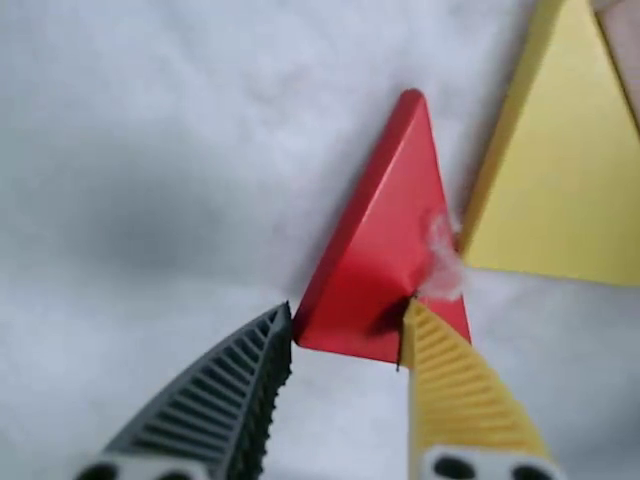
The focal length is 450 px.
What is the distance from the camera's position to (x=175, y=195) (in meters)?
0.119

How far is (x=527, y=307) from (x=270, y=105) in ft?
0.320

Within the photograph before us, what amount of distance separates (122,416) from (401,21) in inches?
6.33

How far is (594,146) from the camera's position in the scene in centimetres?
10.8

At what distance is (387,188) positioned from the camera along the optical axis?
10.7 cm

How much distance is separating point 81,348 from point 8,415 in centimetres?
5.2

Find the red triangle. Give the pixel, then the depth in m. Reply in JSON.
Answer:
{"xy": [385, 230], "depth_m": 0.112}

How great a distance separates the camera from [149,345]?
149 millimetres

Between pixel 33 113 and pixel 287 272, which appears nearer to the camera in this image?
pixel 33 113

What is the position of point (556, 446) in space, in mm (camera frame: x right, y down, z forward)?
(93, 81, 178)

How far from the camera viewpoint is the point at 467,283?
134mm

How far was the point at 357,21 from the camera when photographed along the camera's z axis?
9.7cm

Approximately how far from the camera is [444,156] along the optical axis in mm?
113

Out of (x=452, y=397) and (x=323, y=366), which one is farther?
(x=323, y=366)

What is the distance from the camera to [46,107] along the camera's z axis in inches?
4.20

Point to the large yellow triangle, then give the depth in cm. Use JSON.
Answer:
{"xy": [560, 150], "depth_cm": 10.9}

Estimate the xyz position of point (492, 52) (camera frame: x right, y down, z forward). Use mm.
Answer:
(38, -41, 100)

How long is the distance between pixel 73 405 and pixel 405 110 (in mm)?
154

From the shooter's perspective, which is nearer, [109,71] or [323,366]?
[109,71]
